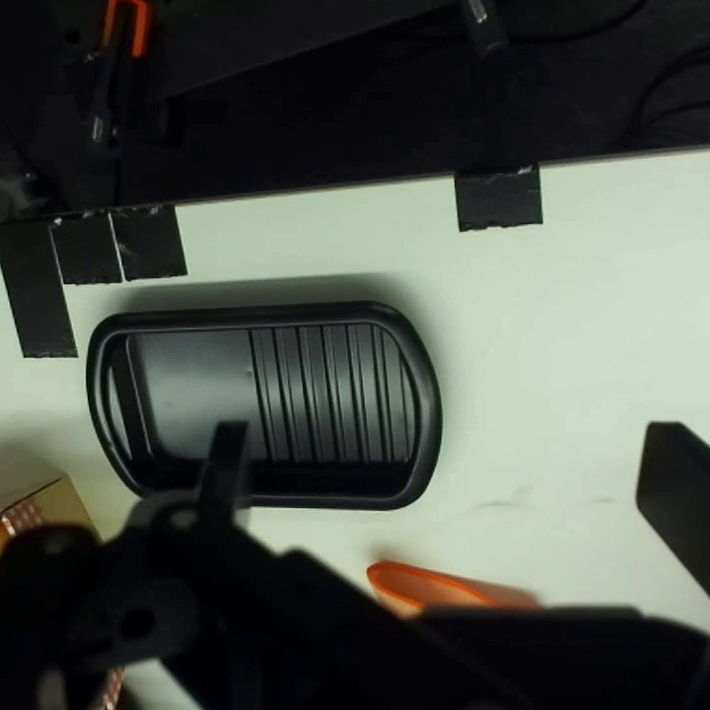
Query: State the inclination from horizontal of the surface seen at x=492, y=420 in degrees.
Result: Around 0 degrees
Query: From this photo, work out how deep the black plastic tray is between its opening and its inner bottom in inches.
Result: Around 1.1 inches
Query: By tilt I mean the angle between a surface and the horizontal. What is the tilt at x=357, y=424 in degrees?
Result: Around 3 degrees
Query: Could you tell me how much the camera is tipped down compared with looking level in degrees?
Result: Around 67 degrees
